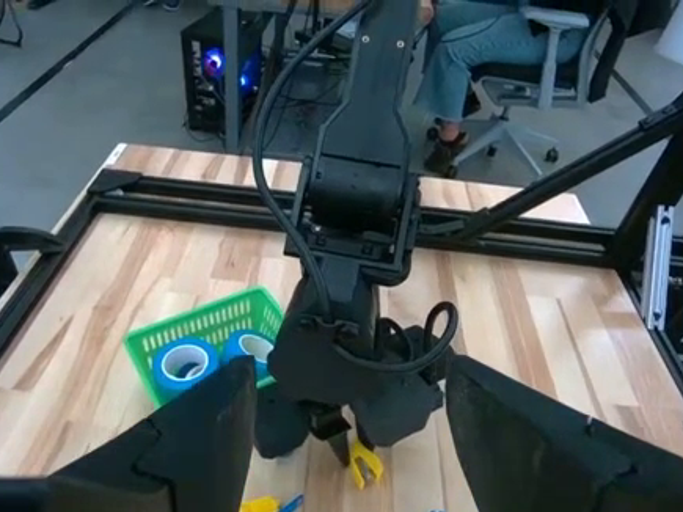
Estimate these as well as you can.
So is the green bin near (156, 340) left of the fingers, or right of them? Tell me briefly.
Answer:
Hmm, left.
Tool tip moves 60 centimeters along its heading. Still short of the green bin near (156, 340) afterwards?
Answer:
No
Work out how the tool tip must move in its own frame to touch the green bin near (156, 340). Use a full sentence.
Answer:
Move the gripper 15.9 centimeters left, 16.2 centimeters down and 35.2 centimeters forward.
